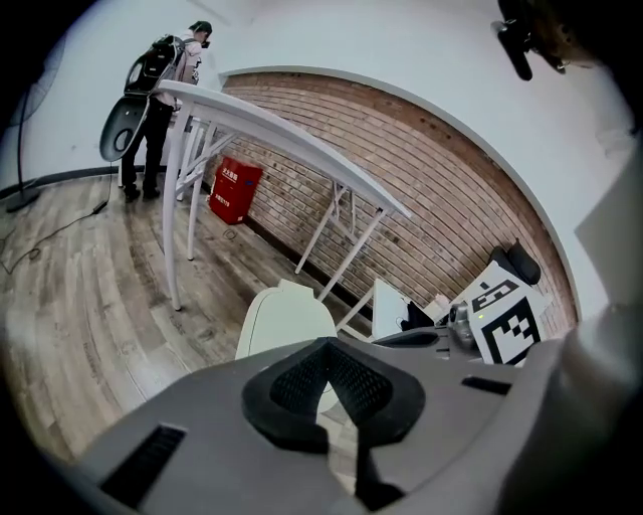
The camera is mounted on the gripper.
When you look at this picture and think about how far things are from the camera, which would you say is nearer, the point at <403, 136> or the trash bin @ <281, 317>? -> The closer one is the trash bin @ <281, 317>.
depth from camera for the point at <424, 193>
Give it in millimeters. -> Looks like 785 mm.
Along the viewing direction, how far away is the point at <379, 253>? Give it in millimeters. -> Maybe 990 mm.
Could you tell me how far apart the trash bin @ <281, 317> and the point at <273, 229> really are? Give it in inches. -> About 42 in.
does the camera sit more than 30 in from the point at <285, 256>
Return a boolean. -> True
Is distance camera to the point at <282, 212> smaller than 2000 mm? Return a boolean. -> True
